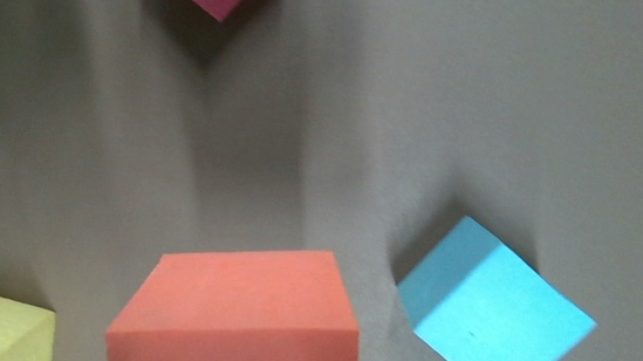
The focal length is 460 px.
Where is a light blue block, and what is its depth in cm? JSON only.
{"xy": [478, 304], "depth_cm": 21.5}
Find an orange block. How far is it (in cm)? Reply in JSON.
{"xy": [233, 345], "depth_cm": 10.6}
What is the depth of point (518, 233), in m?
0.262
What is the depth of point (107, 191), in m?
0.292
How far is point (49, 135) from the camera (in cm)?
29.1
